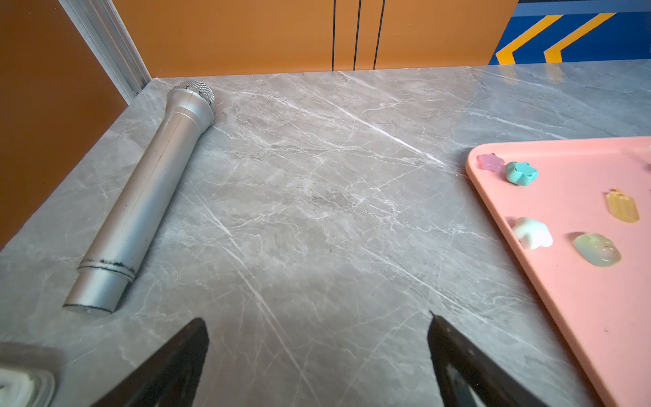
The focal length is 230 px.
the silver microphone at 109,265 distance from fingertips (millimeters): 145
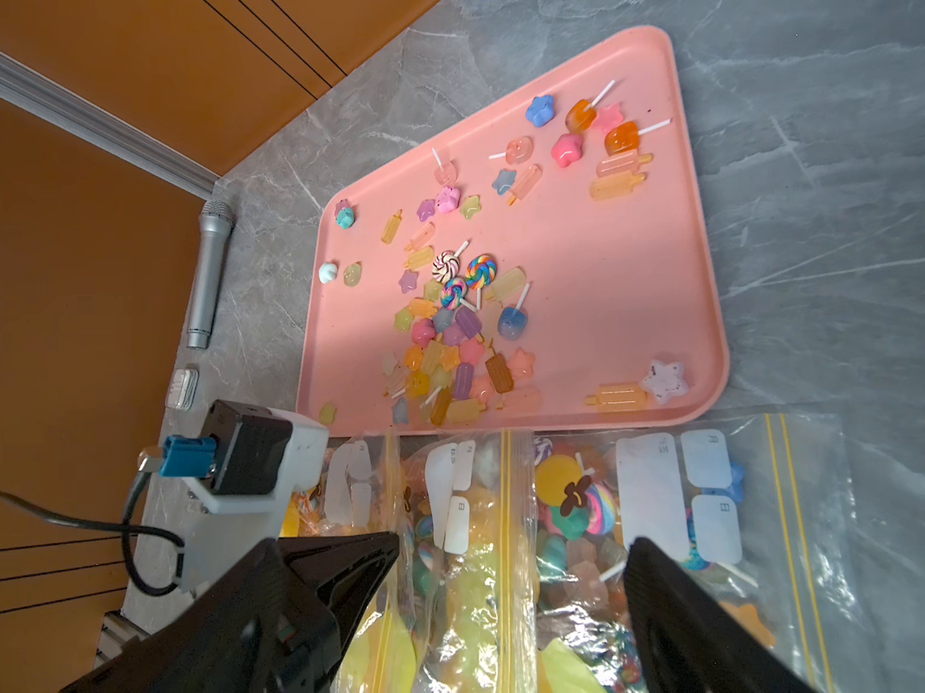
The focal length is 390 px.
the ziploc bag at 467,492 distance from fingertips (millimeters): 133
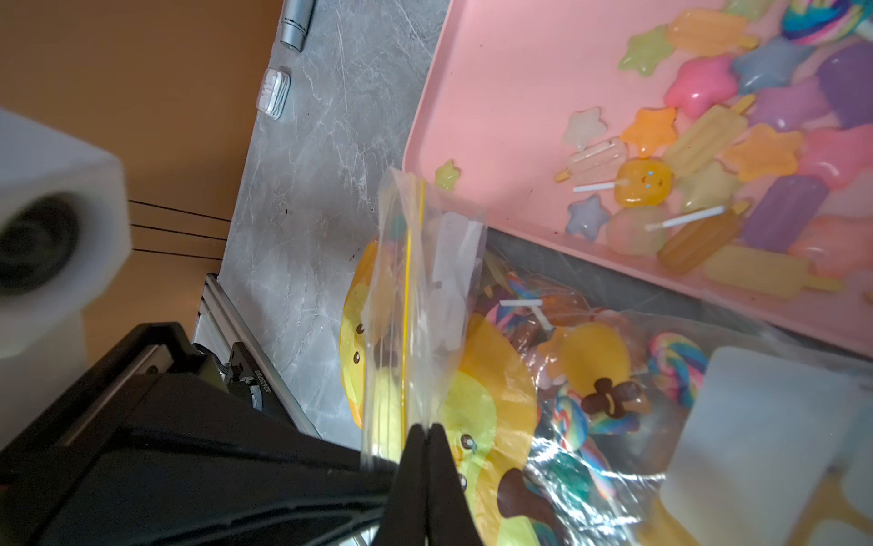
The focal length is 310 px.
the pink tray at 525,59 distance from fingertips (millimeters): 209
